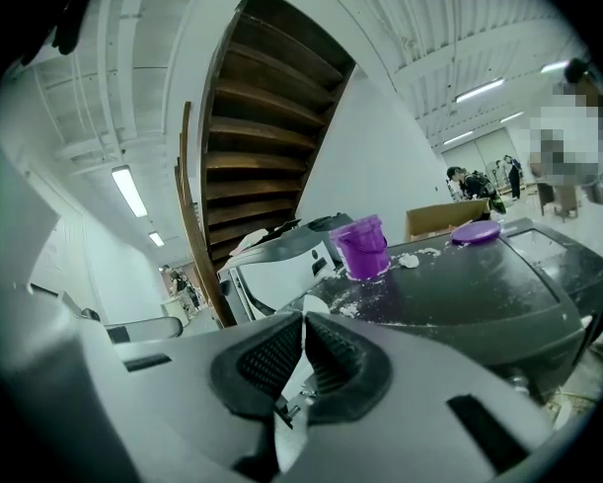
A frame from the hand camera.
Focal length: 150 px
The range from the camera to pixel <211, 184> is four feet.
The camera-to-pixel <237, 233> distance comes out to five feet.
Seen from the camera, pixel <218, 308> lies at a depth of four feet.
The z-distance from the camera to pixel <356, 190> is five feet.
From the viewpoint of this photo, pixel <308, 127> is four feet away.
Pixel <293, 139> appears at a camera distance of four feet.
